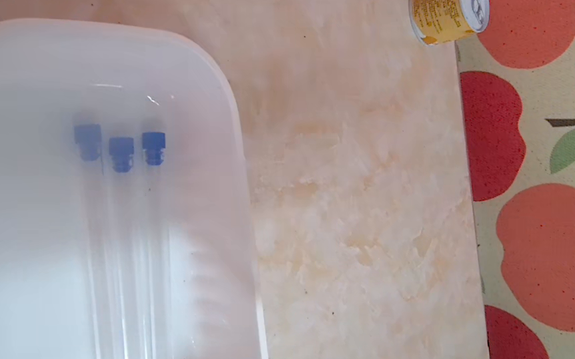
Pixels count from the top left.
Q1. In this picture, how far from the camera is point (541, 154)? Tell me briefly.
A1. In this image, the depth of point (541, 154) is roughly 663 mm.

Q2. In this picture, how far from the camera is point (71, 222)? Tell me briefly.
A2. In this image, the depth of point (71, 222) is roughly 261 mm.

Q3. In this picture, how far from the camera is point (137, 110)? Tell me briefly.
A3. In this image, the depth of point (137, 110) is roughly 292 mm.

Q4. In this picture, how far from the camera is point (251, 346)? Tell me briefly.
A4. In this image, the depth of point (251, 346) is roughly 283 mm.

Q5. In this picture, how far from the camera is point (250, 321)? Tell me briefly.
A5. In this image, the depth of point (250, 321) is roughly 283 mm.

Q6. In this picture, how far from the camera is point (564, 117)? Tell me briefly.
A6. In this image, the depth of point (564, 117) is roughly 640 mm.

